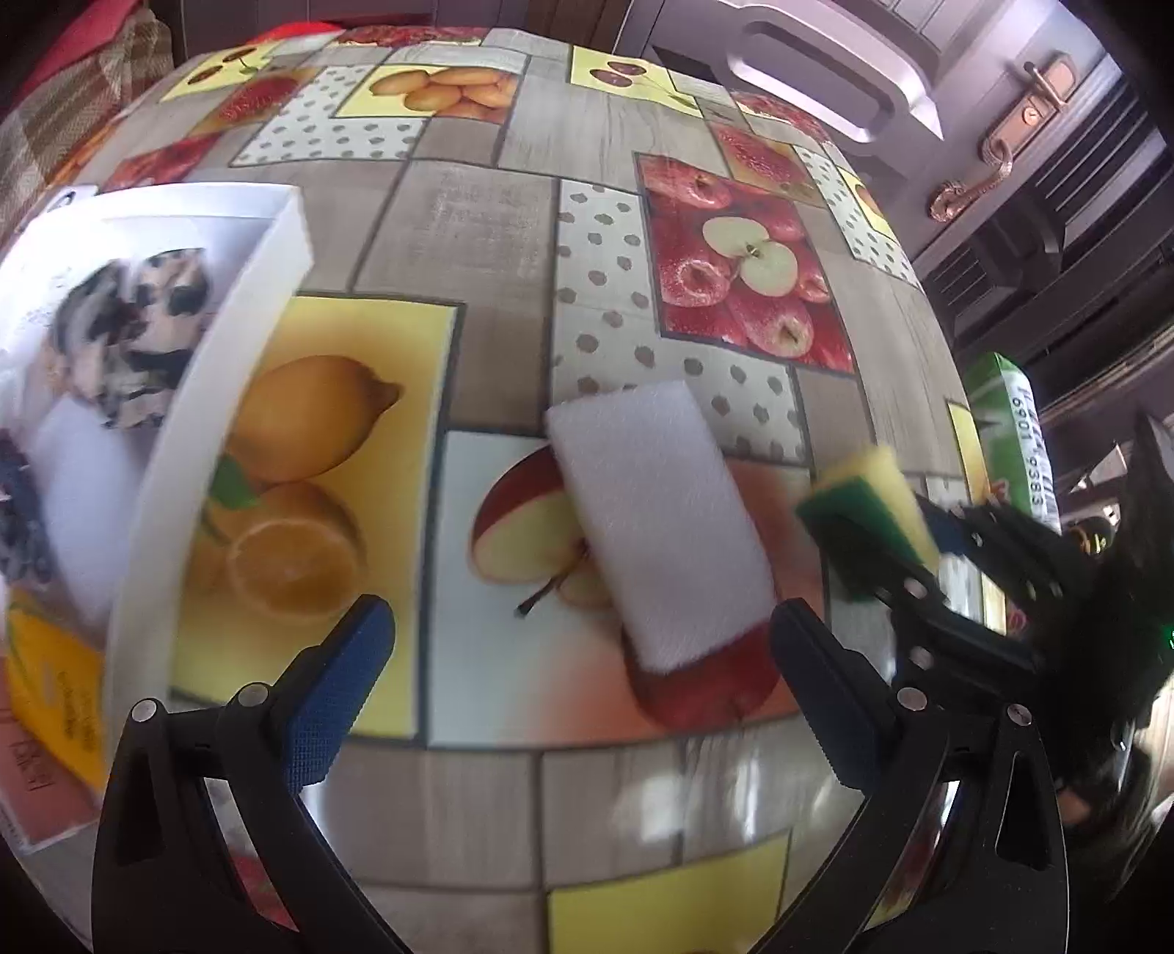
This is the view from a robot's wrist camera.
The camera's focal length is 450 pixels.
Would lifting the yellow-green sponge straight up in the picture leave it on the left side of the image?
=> no
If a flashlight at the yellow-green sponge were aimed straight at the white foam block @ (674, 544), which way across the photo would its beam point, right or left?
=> left
